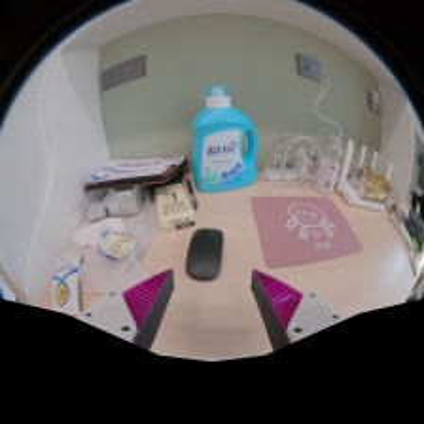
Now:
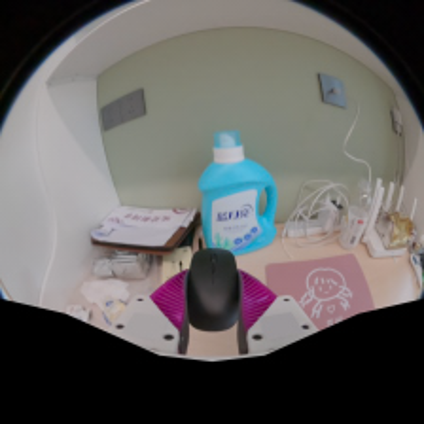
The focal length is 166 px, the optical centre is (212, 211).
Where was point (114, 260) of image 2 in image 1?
[108, 199]
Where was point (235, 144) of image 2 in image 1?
[224, 95]
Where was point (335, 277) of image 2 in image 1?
[315, 211]
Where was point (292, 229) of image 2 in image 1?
[271, 173]
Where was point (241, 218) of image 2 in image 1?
[228, 153]
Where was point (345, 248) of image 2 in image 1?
[321, 193]
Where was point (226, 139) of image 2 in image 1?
[216, 90]
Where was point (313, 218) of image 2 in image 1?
[289, 167]
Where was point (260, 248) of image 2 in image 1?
[243, 186]
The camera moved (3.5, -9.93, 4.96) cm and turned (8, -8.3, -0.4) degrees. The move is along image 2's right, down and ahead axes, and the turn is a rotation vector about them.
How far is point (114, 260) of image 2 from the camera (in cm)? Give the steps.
In image 1: (108, 199)
Lens distortion: too large to triangulate
Depth by eye: about 33.7 cm
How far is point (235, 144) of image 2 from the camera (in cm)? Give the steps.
In image 1: (224, 95)
Lens distortion: too large to triangulate
Depth by eye: about 29.2 cm
